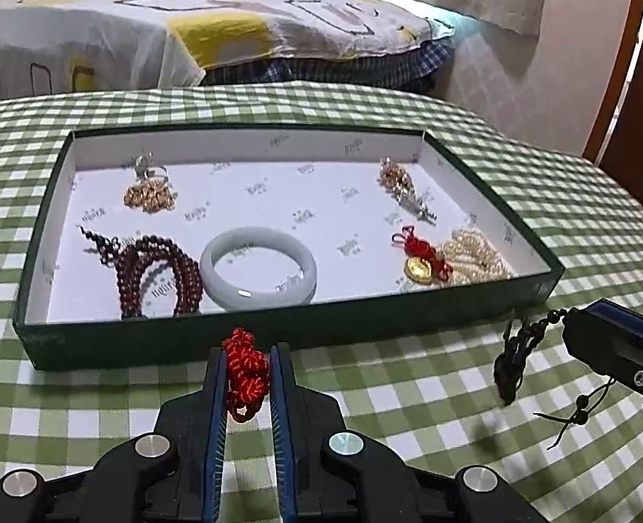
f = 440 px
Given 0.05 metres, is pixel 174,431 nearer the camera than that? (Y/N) N.
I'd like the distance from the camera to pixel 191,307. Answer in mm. It's 220 millimetres away.
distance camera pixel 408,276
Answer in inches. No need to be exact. 11 inches from the camera.
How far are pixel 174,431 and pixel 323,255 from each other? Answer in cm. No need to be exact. It's about 21 centimetres.
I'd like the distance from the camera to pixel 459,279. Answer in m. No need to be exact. Around 0.28 metres.
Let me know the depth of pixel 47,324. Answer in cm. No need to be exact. Close to 16 centimetres.
